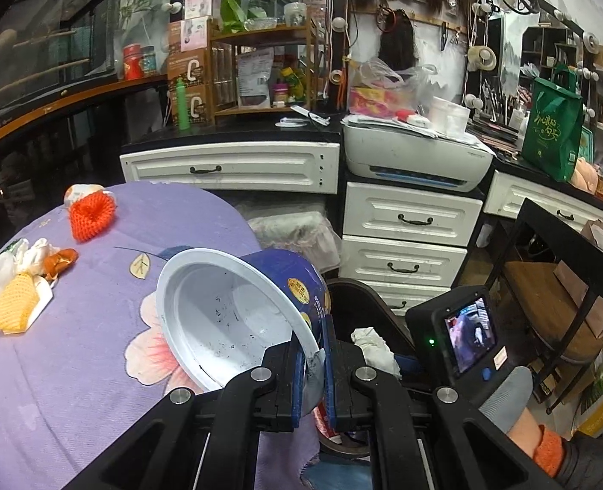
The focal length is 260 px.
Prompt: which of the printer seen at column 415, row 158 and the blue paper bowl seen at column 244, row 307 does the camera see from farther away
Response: The printer

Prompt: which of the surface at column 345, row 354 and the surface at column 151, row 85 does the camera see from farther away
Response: The surface at column 151, row 85

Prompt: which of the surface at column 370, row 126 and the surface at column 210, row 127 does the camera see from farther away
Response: The surface at column 210, row 127

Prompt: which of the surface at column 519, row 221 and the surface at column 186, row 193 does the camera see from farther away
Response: The surface at column 519, row 221

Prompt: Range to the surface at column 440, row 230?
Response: 73.0 cm

